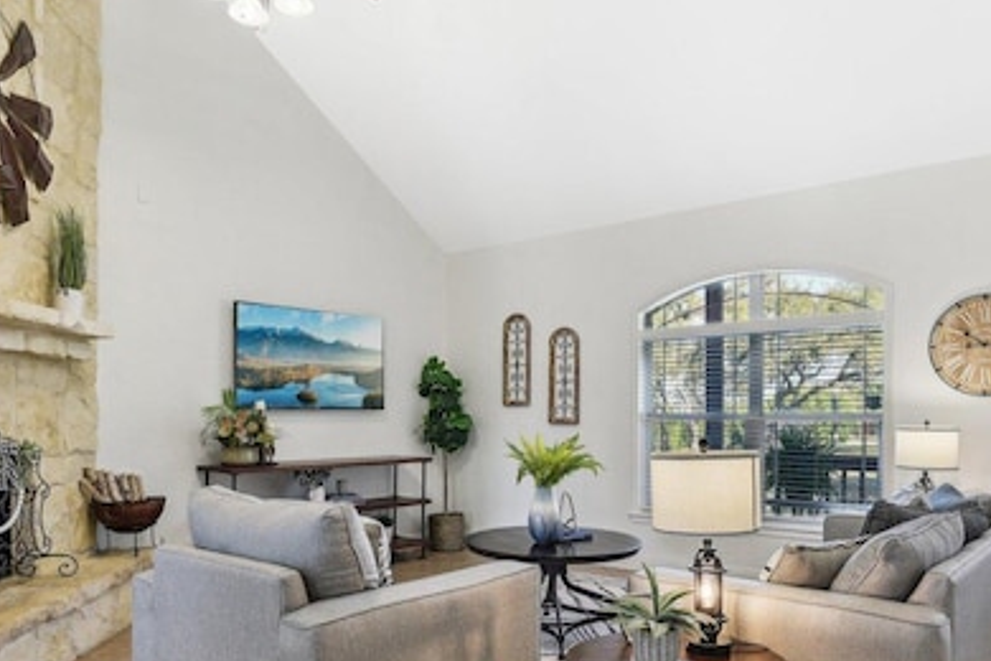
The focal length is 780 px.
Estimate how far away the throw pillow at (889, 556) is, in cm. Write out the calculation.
Edge pixels: (857, 595), (952, 511)
Actual size ≈ 36.5 cm
Size in pixels = √((952 - 857)² + (595 - 511)²) = 127 px
Depth = focal length × actual size / size in pixels = 780 × 36.5 / 127 = 224.2 cm
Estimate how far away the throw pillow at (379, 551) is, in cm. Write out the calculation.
Edge pixels: (369, 517), (389, 585)
Actual size ≈ 22.3 cm
Size in pixels = √((389 - 369)² + (585 - 517)²) = 71 px
Depth = focal length × actual size / size in pixels = 780 × 22.3 / 71 = 245.0 cm
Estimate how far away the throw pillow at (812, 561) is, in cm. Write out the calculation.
Edge pixels: (760, 577), (864, 539)
Actual size ≈ 34.3 cm
Size in pixels = √((864 - 760)² + (577 - 539)²) = 111 px
Depth = focal length × actual size / size in pixels = 780 × 34.3 / 111 = 241.0 cm
